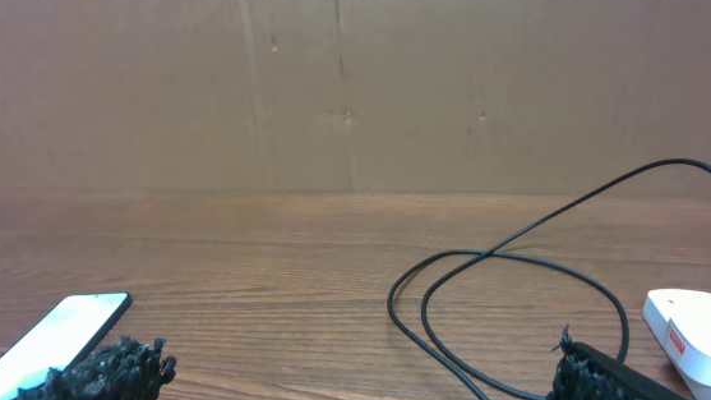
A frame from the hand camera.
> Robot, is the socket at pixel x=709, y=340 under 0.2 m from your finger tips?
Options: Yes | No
No
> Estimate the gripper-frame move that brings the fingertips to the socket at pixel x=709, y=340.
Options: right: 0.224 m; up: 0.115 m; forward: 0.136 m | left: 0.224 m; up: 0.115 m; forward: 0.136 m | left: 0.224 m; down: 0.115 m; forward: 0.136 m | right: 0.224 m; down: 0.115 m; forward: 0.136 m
right: 0.224 m; down: 0.115 m; forward: 0.136 m
